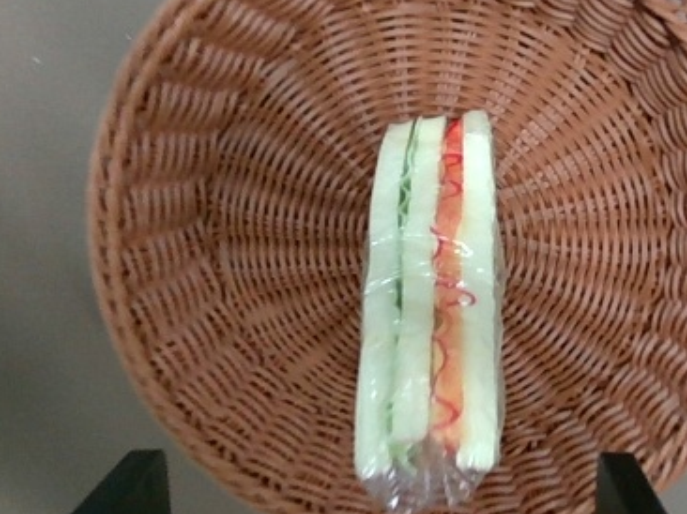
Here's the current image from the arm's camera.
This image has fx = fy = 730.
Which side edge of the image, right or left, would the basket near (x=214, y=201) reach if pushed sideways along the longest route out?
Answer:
right
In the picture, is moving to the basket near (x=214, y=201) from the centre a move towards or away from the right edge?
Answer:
away from
